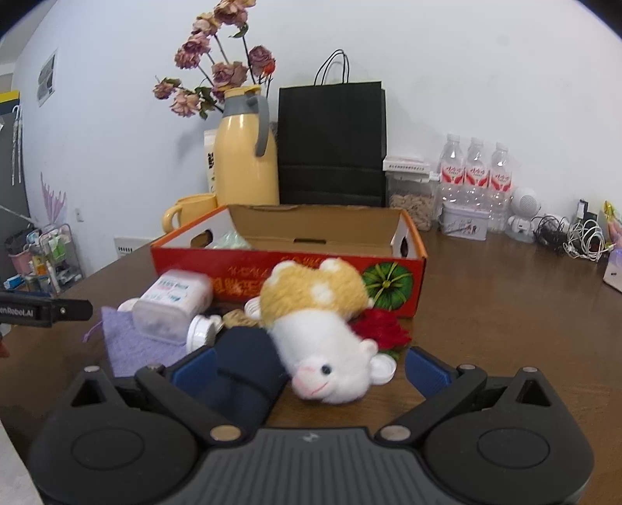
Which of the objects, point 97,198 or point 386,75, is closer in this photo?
point 386,75

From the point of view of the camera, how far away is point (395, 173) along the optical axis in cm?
54.7

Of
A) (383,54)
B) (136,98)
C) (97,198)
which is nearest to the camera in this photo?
(383,54)

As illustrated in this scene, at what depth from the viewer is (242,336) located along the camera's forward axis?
0.241 meters

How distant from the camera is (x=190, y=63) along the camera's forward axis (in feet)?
1.726

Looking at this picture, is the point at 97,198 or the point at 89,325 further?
the point at 97,198

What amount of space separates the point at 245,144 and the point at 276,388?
0.480 m

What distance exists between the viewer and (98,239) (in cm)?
122.8

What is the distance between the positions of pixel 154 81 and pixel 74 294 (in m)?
0.872

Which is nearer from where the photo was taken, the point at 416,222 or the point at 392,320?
the point at 392,320

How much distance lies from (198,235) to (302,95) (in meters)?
0.415

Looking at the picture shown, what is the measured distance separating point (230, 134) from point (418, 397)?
1.816ft

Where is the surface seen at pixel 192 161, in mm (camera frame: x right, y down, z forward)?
(-403, -399, 856)

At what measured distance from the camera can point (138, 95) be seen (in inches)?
31.46

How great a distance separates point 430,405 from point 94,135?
156.4 cm

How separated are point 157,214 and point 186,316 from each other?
94.6cm

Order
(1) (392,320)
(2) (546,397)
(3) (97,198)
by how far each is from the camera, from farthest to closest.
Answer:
(3) (97,198)
(1) (392,320)
(2) (546,397)

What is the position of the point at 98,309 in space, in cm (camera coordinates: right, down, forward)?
(-30.0, 4.1, 32.4)

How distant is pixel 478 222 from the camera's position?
536 millimetres

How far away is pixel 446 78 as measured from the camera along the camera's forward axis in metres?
0.518

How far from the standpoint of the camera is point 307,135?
23.98 inches

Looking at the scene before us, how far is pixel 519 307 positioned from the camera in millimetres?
311

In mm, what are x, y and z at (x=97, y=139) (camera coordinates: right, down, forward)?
(-1009, -661, 954)
